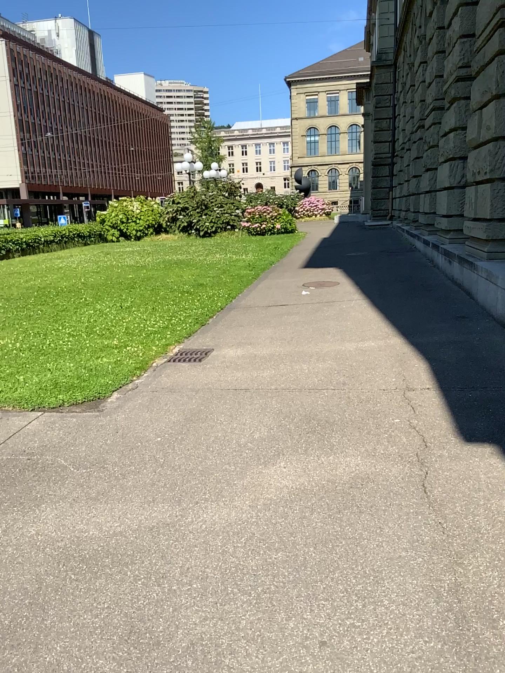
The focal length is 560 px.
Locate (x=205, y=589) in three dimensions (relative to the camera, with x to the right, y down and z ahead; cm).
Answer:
(-18, 103, 221)

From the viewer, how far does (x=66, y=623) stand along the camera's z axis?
2088 mm

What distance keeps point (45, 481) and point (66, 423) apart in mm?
931

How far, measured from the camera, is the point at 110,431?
12.8 ft

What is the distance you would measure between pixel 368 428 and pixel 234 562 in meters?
1.58

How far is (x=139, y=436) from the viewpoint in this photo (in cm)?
378

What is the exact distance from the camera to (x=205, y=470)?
3229 mm

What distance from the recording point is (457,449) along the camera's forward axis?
3244 mm

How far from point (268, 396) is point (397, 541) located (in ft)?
6.60

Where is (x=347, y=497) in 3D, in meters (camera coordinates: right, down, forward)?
(0.49, 0.85, 2.83)

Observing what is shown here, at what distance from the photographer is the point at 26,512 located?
2.87m

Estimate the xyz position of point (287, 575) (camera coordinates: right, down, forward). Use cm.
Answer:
(14, 100, 226)

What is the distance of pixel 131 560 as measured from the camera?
2.43 m

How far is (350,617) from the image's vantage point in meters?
2.01

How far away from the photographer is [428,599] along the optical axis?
2.07 metres

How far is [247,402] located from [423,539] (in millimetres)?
2018

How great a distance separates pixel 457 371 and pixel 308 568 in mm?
2814

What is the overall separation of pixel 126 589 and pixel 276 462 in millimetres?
1240
